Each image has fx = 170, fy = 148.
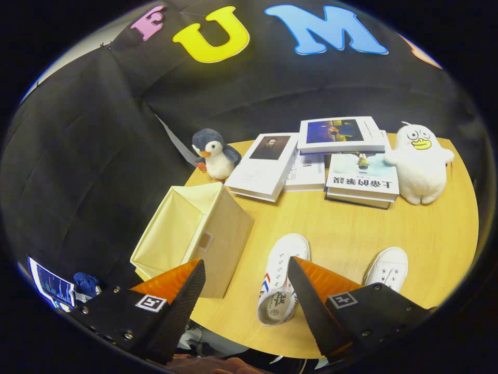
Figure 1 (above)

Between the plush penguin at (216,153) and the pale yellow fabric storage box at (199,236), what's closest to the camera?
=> pale yellow fabric storage box
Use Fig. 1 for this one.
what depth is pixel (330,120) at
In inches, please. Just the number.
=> 18.6
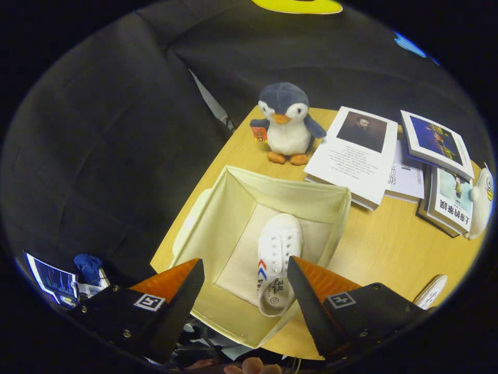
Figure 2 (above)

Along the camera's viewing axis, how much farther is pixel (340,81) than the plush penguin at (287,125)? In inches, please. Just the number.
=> 3.0
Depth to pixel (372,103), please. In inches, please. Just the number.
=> 16.0
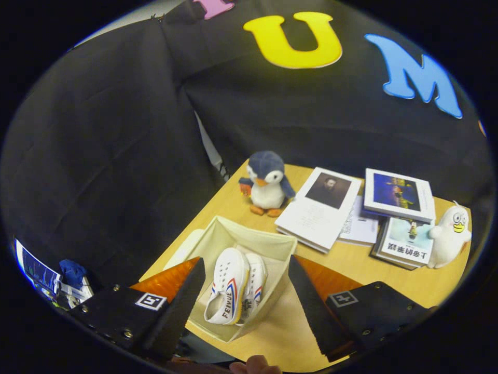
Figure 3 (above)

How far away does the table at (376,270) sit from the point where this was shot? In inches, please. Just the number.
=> 11.8
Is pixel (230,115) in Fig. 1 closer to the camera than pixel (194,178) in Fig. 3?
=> yep
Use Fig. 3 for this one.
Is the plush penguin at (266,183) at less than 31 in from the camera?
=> yep
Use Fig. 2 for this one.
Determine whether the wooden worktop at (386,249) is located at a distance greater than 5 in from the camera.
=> yep
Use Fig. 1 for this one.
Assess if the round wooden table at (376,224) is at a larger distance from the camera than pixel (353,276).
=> yep
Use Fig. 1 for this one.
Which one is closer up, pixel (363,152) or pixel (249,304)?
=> pixel (249,304)
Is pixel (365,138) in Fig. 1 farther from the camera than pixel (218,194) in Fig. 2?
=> yep
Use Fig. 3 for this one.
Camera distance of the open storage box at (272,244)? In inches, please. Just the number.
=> 13.6
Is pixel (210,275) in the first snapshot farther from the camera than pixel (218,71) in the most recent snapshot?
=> nope
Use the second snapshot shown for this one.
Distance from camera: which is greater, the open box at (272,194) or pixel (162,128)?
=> pixel (162,128)
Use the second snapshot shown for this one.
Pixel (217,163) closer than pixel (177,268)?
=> nope
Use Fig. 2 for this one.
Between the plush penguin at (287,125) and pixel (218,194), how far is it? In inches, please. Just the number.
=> 8.6
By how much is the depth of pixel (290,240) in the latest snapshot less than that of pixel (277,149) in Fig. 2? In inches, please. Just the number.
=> 4.4
